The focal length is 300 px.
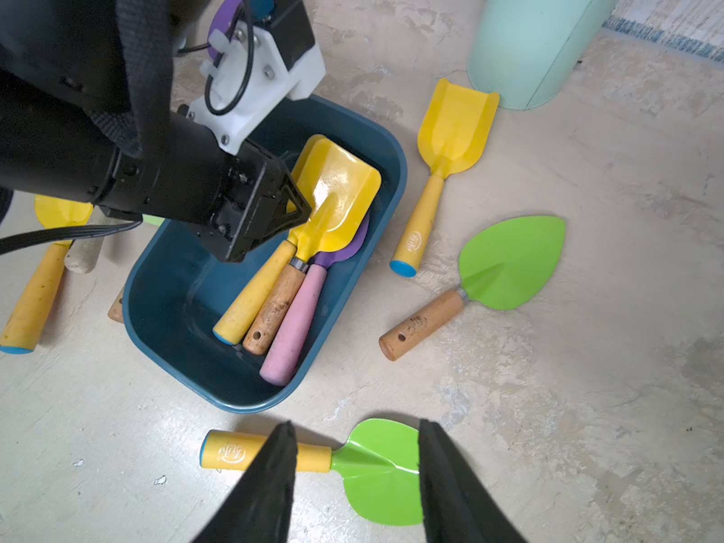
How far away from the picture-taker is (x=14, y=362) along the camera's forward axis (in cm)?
30.2

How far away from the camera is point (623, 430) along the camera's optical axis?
265mm

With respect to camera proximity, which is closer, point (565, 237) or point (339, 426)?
point (339, 426)

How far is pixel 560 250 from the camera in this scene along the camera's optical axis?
0.971 ft

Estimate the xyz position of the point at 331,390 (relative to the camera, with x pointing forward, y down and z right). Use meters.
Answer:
(0.281, 0.102, -0.028)

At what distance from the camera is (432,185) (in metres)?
0.308

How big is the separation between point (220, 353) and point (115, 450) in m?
0.125

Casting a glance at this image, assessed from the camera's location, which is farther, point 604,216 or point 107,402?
point 604,216

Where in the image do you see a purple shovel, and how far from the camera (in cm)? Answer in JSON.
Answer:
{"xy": [297, 320], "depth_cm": 26.0}

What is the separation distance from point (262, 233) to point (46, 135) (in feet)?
0.353

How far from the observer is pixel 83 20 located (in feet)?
0.308

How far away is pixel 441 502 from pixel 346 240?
23.6 centimetres

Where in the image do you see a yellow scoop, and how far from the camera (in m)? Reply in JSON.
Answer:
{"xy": [453, 127], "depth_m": 0.334}

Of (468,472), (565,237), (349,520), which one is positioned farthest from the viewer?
(565,237)

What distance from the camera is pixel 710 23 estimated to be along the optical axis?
1.138ft

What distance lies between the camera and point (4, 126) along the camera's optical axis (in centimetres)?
10.1

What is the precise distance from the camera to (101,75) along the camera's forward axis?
0.104 m

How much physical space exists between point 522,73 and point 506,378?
0.931 feet

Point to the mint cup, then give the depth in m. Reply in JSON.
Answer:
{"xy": [533, 51], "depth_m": 0.295}

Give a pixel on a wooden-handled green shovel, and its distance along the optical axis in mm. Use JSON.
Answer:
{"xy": [509, 263], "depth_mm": 297}

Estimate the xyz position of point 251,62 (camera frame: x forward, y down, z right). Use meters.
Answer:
(0.161, -0.104, -0.059)
